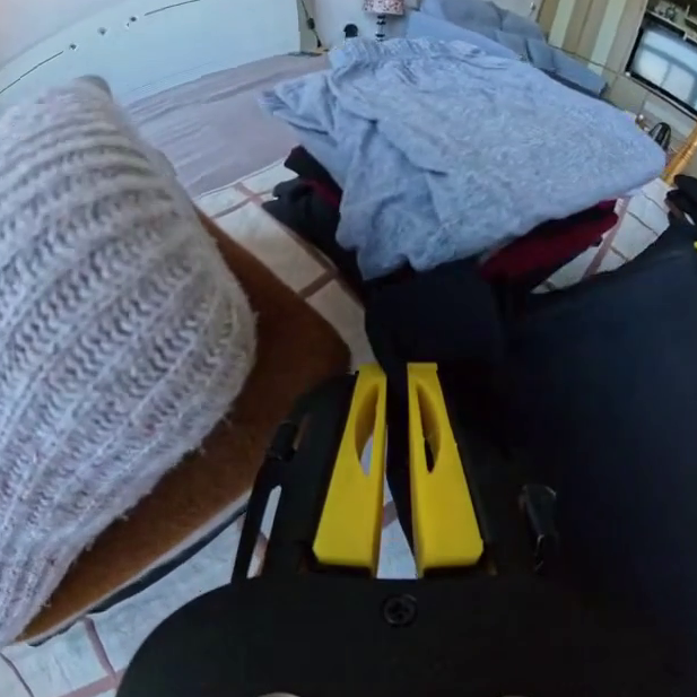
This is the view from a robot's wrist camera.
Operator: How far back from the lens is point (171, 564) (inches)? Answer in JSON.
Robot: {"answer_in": 6.5}
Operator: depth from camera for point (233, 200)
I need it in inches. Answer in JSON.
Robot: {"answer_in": 15.6}
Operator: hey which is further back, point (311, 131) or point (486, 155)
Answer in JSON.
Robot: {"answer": "point (311, 131)"}
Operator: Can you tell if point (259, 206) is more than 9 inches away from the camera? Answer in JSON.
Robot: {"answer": true}
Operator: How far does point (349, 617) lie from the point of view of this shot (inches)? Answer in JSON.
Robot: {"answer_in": 1.7}
